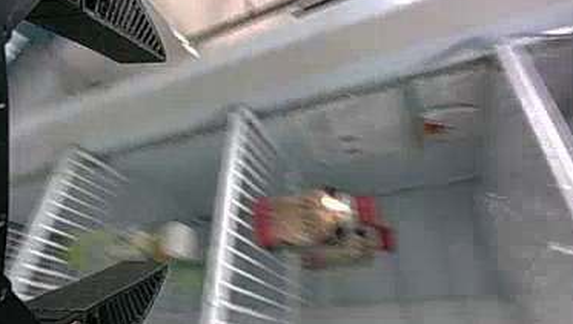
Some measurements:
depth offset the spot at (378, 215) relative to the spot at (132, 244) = 0.202 metres
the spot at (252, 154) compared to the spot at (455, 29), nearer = the spot at (455, 29)
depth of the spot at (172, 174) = 0.570 metres
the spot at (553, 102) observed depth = 0.404 metres
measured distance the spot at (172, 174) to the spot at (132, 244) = 0.175 metres
